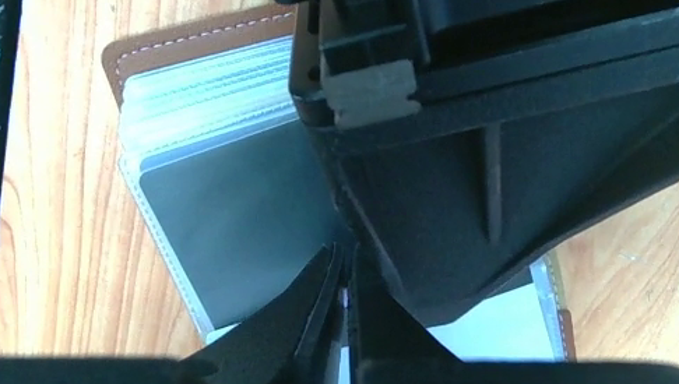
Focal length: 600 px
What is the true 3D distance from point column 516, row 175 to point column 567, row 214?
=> 16 mm
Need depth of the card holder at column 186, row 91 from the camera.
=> 141 mm
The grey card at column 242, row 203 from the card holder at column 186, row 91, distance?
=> 29 mm
